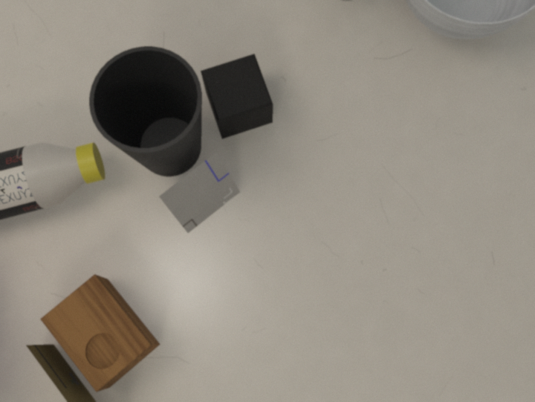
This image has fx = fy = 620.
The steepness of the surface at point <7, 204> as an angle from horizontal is 54 deg.
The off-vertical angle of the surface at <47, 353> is 0 deg.
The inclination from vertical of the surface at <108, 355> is 90 deg.
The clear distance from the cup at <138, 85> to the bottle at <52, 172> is 24 mm.
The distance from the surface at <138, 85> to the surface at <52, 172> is 91 mm.
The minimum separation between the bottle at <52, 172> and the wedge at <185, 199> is 51 mm.
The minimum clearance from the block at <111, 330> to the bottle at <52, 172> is 66 mm.
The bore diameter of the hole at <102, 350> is 25 mm.
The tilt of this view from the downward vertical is 12 deg.
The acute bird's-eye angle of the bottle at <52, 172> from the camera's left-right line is 15 deg.
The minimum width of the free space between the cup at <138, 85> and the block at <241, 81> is 12 mm.
